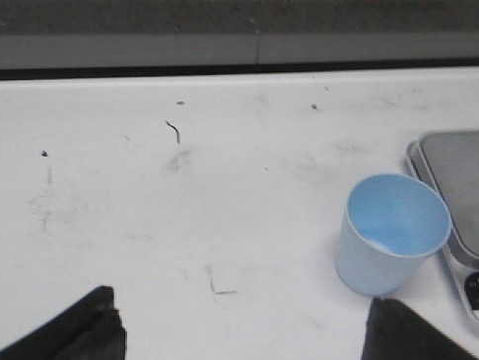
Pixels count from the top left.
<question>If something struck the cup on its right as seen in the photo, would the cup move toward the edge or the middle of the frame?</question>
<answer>The middle.</answer>
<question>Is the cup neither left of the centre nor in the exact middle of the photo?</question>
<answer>Yes.</answer>
